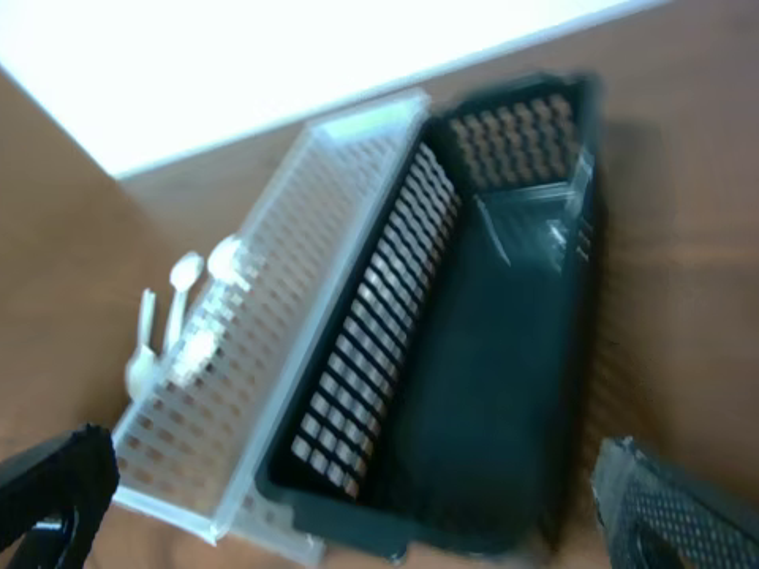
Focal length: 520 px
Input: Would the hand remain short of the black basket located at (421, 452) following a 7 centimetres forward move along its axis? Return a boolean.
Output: true
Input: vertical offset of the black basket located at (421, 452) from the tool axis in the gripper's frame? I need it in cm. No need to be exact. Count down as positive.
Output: 14
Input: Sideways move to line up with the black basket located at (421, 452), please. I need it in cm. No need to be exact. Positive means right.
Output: 4
